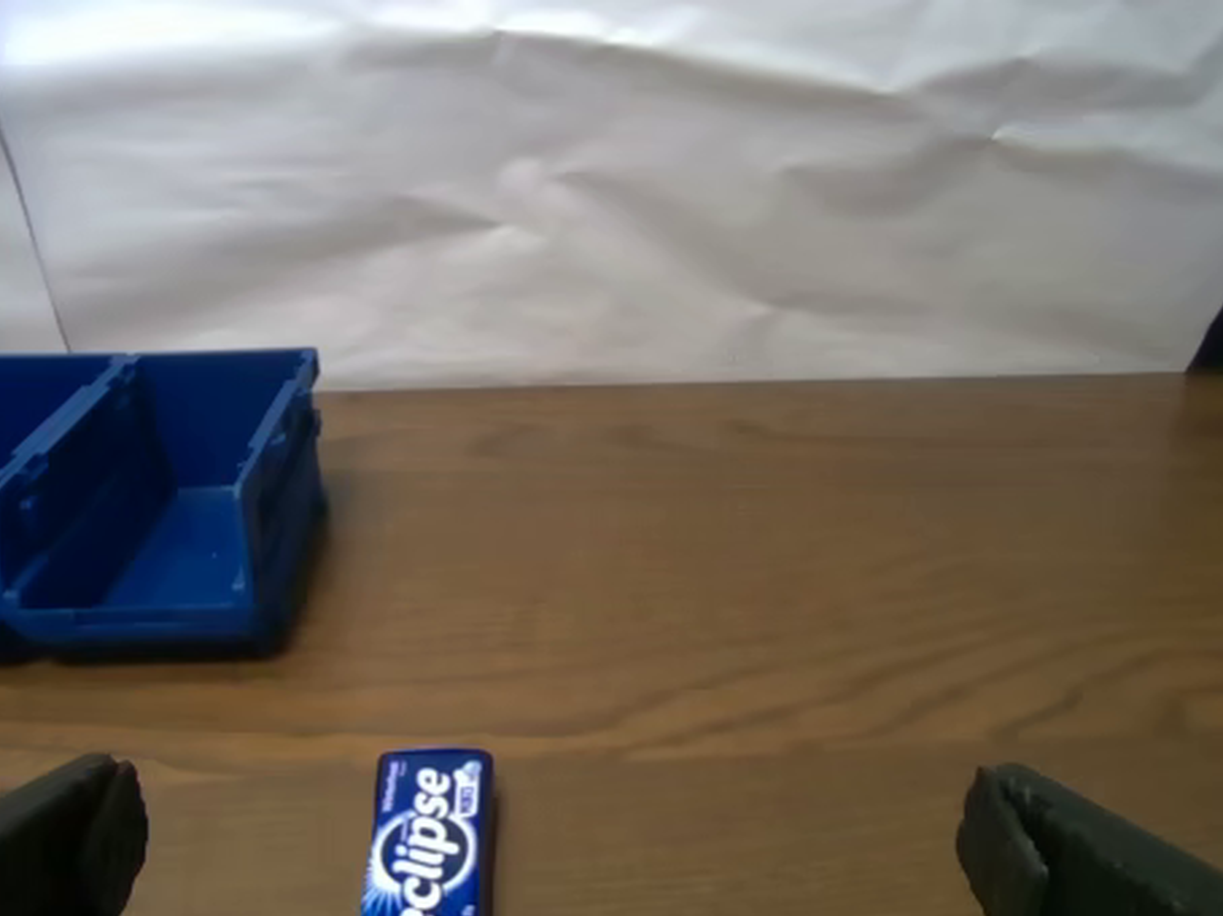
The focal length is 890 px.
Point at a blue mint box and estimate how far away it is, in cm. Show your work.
Position in the image: (432, 849)
Edge pixels: (370, 857), (489, 861)
Size in the image = √((489 − 370)² + (861 − 857)²) = 119 px
Physical size ≈ 3.5 cm
Depth = focal length × physical size / size in the image = 890 × 3.5 / 119 = 26.2 cm
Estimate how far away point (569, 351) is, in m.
0.601
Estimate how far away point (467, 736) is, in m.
0.335
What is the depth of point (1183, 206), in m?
0.585
